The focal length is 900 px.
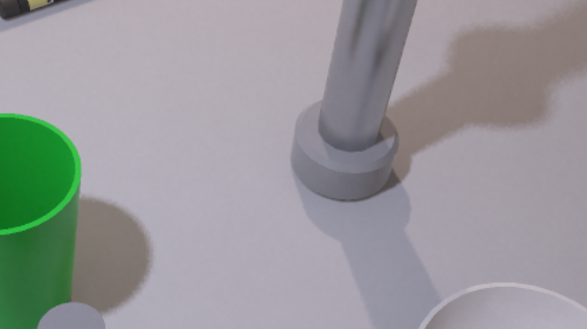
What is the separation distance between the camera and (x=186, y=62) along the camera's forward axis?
67.7cm

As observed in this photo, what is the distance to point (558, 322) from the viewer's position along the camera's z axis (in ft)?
1.744

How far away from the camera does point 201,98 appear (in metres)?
0.653

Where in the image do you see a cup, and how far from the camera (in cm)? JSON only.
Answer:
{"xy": [4, 193], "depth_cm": 50.6}

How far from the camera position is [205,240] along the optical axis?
1.863 feet

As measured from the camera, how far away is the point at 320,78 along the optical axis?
0.684 meters

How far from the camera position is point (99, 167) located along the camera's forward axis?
59.8 cm

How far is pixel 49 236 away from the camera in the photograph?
44.4 cm
